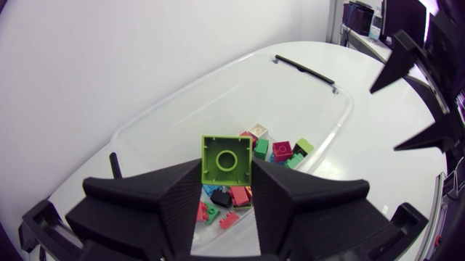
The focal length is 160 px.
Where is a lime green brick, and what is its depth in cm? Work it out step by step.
Position in the image: (227, 159)
Endpoints: (225, 185), (226, 136)
Apparent span = √((226 − 225)² + (185 − 136)²) = 49 px
Actual span ≈ 3.1 cm
Depth = focal length × actual span ÷ apparent span = 160 × 3.1 ÷ 49 = 10.1 cm
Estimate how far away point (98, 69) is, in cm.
31.6
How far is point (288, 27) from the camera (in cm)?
75.3
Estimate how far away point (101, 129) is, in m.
0.40
